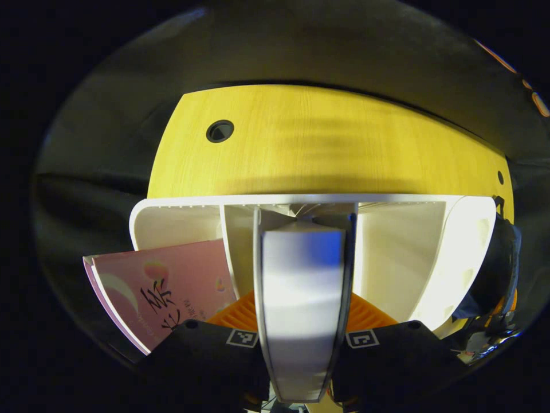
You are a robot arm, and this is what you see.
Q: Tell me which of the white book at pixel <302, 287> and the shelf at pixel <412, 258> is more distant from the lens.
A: The shelf
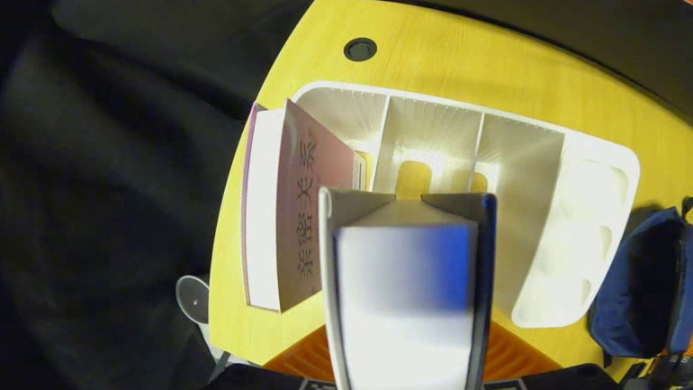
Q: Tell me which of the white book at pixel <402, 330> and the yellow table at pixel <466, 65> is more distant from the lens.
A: The yellow table
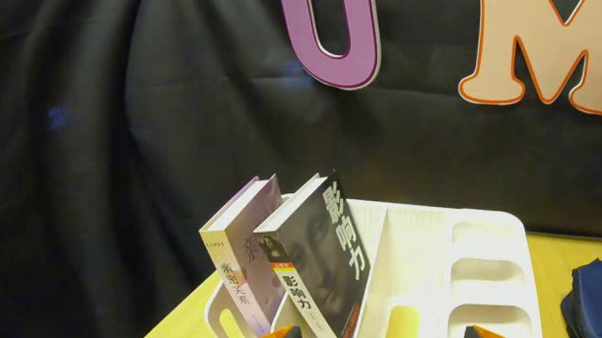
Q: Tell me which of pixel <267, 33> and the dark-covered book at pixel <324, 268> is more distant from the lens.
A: Pixel <267, 33>
